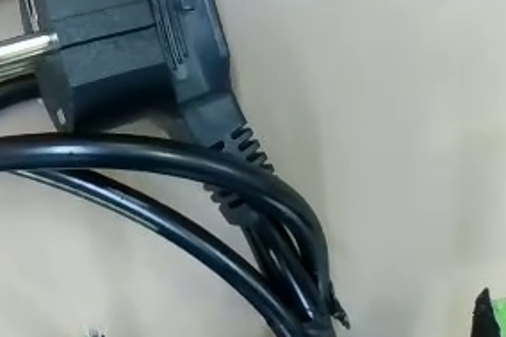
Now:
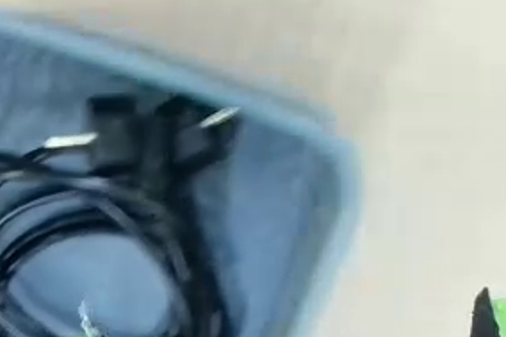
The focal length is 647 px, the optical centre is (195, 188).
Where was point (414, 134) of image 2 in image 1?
out of view
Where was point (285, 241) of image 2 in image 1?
out of view
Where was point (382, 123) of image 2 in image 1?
out of view
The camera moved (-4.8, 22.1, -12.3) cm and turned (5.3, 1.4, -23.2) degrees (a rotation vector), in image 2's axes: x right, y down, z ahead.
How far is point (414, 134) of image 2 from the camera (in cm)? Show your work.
In image 1: out of view, so can't triangulate
Estimated depth ≈ 30.8 cm
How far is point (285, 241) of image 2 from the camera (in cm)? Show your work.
In image 1: out of view, so can't triangulate
Estimated depth ≈ 33.2 cm
